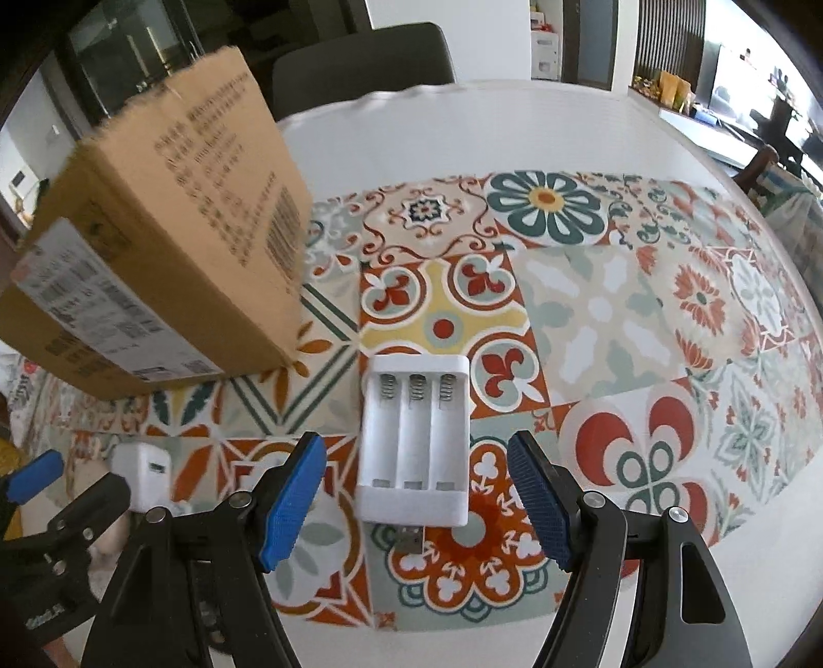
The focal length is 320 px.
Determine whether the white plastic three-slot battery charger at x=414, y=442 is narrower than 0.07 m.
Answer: Yes.
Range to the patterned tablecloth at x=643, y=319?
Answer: ~0.15 m.
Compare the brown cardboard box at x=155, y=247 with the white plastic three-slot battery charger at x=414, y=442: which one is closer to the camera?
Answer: The brown cardboard box.
